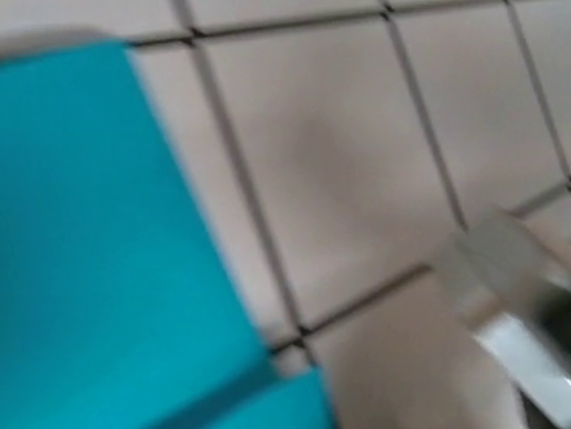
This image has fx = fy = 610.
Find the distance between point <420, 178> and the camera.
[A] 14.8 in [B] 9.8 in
[B]
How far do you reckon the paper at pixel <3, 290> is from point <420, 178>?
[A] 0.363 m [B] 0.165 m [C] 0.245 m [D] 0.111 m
[B]
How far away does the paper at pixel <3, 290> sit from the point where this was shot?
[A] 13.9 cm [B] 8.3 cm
[A]
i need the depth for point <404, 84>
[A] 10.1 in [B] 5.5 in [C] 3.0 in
[A]
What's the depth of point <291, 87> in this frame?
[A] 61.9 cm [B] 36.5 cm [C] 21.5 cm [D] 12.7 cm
[C]
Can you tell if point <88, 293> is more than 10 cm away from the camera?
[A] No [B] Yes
[B]
